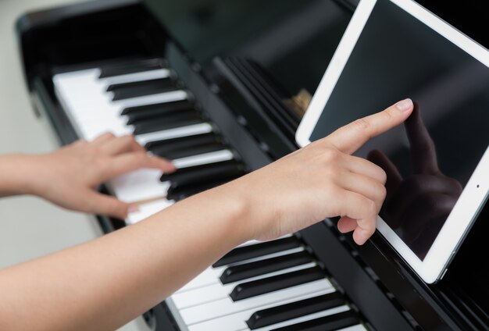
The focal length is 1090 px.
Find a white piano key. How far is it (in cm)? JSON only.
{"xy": [251, 302], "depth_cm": 94.0}
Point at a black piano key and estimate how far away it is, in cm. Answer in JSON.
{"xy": [276, 282], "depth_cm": 94.9}
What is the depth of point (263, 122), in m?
1.07
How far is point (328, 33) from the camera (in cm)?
99.7
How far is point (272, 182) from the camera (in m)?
0.85
